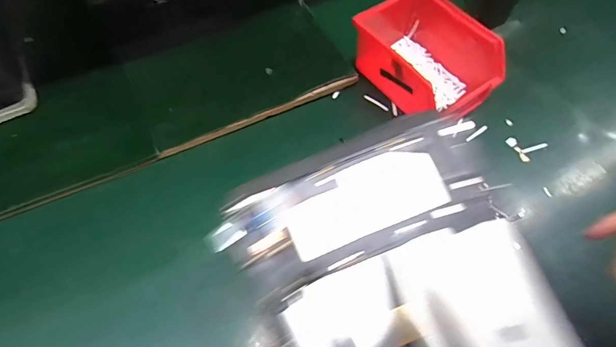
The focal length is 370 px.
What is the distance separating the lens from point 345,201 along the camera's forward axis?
22.4 centimetres

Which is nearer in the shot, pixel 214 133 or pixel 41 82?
pixel 214 133

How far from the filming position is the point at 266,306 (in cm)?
20.2

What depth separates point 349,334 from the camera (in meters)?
0.20

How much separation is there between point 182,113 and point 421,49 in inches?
11.75

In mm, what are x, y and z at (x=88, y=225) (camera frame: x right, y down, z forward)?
(-254, 60, 436)

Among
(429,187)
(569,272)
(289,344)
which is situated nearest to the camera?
(289,344)

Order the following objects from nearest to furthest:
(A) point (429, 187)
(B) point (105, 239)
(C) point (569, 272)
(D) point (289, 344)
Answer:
1. (D) point (289, 344)
2. (A) point (429, 187)
3. (C) point (569, 272)
4. (B) point (105, 239)

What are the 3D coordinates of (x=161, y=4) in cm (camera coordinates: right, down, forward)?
(-16.6, -19.0, 42.5)

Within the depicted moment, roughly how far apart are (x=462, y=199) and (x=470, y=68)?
28.1 centimetres

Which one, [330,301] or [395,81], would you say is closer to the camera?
[330,301]

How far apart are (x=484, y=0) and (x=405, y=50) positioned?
0.11 metres

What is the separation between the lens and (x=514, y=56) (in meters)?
0.56

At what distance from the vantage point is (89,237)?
437 millimetres

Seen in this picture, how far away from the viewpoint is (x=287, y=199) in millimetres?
218

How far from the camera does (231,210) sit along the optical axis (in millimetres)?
218

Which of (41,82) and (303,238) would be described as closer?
(303,238)

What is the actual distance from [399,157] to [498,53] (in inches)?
9.86

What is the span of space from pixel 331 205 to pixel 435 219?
0.197 ft

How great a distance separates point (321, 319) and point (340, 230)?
50 mm

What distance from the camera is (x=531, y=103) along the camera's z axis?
0.44 meters

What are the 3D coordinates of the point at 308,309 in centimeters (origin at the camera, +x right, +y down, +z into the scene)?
(0.0, 7.5, 20.4)

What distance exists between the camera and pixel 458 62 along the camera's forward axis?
17.62 inches
